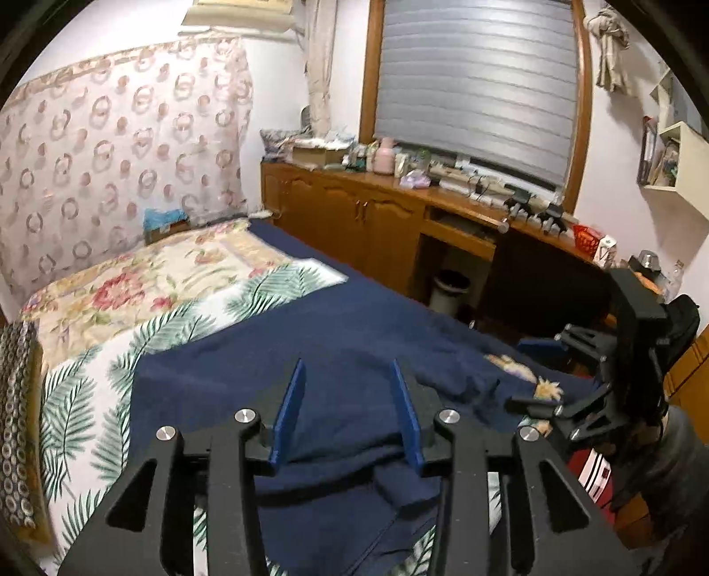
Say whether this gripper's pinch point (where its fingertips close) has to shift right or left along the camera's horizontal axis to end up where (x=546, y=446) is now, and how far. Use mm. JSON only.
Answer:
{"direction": "right", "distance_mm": 60}

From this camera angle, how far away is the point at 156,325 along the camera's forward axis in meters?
0.318

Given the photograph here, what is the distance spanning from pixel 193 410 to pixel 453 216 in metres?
1.353

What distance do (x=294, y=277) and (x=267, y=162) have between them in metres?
1.890

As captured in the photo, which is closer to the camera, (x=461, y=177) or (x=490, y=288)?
(x=490, y=288)

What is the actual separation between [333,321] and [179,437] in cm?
29.3

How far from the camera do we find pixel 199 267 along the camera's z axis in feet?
3.077

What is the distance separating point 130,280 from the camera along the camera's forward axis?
821 mm

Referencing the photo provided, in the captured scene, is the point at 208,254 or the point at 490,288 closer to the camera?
the point at 490,288

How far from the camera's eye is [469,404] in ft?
0.824

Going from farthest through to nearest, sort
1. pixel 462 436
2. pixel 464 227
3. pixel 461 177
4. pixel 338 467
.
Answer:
pixel 461 177
pixel 464 227
pixel 338 467
pixel 462 436

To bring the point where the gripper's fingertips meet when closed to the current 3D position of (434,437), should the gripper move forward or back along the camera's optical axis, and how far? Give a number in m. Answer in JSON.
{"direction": "back", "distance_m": 0.059}

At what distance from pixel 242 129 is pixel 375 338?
206.4 centimetres

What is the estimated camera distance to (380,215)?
1419 millimetres

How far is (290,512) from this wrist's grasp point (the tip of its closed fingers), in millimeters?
137

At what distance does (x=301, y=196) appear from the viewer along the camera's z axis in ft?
5.875

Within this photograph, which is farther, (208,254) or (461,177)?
(461,177)

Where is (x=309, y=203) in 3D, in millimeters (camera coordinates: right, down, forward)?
(-259, -645, 1759)

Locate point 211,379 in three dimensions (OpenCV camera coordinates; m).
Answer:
(-0.145, 0.086, 0.256)

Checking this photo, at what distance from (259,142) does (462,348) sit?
219.3cm

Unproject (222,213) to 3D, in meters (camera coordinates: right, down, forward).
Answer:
(-0.971, -0.655, 1.880)

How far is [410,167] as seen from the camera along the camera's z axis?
1521mm

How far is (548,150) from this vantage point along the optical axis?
1.006m

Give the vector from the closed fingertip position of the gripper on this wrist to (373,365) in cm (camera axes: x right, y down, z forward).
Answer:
(2.8, 4.0, 16.9)

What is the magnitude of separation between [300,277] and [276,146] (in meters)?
1.827

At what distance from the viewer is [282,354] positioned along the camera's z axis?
299 millimetres

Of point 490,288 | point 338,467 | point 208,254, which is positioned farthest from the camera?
point 208,254
